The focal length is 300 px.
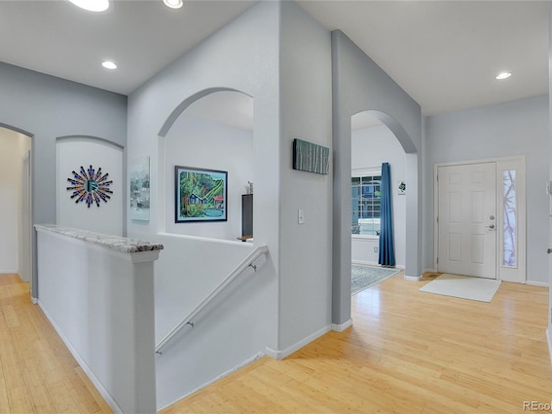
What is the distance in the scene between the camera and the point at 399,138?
4842mm

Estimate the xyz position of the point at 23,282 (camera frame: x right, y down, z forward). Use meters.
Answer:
(-4.19, 1.26, 4.94)

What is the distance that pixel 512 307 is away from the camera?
12.2 ft

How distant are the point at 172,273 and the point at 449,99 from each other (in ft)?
16.5

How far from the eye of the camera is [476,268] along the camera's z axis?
5252 millimetres

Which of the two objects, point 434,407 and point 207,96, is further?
point 207,96

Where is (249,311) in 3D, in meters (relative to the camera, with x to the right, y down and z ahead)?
(-0.24, 0.95, 2.71)

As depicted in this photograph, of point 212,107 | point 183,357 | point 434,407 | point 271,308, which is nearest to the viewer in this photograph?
point 434,407

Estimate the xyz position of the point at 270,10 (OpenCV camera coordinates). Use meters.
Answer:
(-0.05, -1.68, 2.55)

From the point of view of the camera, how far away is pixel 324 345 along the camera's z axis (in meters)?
2.67

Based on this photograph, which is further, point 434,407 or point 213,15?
point 213,15

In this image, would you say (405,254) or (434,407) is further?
(405,254)

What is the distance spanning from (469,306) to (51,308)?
4.88 meters

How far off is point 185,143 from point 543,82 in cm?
568

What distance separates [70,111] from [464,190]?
6491 millimetres

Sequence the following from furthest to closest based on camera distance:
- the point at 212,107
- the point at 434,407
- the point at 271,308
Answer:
the point at 212,107 > the point at 271,308 > the point at 434,407

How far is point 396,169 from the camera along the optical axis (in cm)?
604

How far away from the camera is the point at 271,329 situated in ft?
8.16

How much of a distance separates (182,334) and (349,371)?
2083 millimetres

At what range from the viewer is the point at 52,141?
4.06m

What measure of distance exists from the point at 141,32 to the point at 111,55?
71 cm

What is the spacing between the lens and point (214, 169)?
610 cm

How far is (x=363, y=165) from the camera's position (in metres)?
6.52
